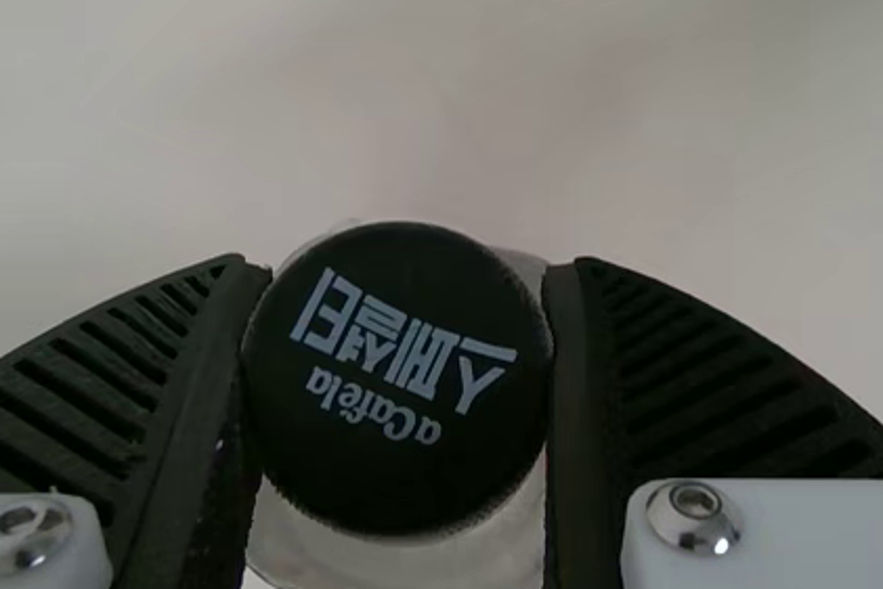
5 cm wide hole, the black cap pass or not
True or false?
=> true
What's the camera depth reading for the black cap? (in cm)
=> 10.0 cm
